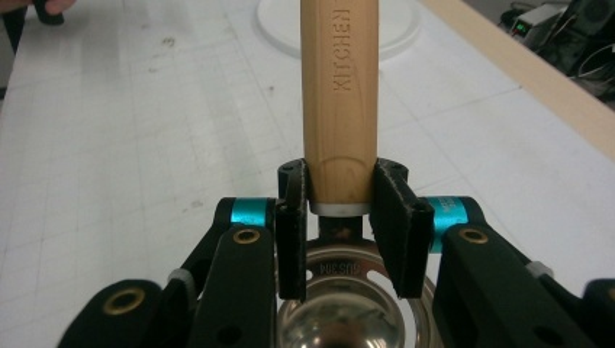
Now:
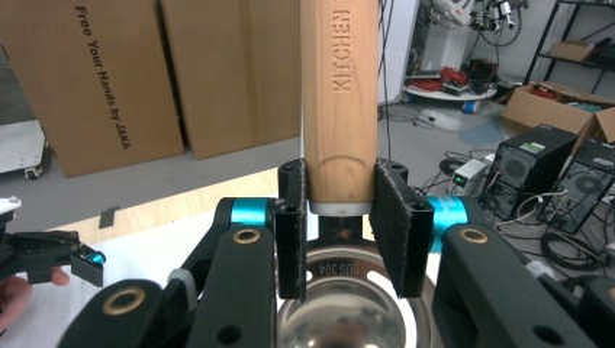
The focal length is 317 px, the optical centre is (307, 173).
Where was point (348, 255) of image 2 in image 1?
moved
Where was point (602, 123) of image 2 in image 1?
out of view
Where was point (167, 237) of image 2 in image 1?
out of view
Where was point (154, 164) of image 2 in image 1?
out of view
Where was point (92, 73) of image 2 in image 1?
out of view
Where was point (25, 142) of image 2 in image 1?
out of view
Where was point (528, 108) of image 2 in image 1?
out of view
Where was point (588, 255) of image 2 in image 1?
out of view
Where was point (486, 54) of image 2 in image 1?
out of view
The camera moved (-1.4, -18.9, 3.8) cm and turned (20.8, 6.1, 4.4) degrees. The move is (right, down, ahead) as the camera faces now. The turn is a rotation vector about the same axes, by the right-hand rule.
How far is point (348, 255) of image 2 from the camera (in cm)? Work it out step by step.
Match in image 1: it moved, so can't triangulate
Estimated depth ≈ 9.7 cm
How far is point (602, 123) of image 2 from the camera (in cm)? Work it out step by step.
Match in image 1: out of view, so can't triangulate
Estimated depth ≈ 187.5 cm
